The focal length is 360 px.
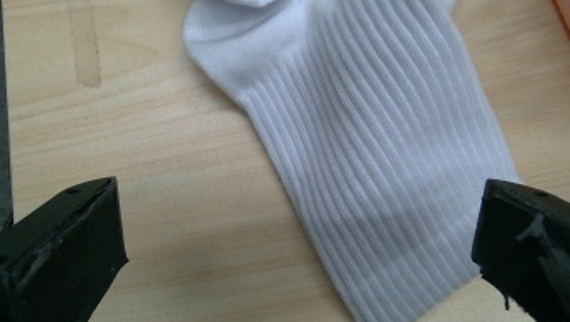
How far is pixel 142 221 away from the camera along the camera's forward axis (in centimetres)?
12.6

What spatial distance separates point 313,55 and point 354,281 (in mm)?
77

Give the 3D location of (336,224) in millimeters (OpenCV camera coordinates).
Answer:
(17, 21, 119)

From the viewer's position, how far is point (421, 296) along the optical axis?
0.120 metres

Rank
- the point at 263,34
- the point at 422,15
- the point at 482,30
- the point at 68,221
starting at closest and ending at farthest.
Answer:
the point at 68,221
the point at 422,15
the point at 263,34
the point at 482,30

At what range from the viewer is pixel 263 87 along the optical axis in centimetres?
12.9

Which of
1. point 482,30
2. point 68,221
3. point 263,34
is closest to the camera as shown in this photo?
point 68,221

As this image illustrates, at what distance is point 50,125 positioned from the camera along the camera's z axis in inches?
5.18

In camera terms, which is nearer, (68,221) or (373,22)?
(68,221)

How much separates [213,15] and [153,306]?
107mm

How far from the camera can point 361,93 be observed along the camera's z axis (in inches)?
4.39

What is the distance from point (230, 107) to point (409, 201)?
7.2cm

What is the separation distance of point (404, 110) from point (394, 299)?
6.1 centimetres

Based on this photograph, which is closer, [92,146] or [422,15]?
[422,15]

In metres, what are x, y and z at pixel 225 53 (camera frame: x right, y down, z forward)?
(-0.021, -0.037, 0.126)

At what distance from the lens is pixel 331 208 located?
119mm

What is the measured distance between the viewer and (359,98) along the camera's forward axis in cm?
11.2

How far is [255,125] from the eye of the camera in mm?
131

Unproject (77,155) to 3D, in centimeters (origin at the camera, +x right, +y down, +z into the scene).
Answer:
(-7.7, -0.2, 13.0)

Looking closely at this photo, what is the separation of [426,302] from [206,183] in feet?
0.280

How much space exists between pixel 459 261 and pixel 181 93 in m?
0.115

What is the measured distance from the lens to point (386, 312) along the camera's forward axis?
11.9 cm

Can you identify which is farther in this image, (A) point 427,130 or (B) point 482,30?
(B) point 482,30
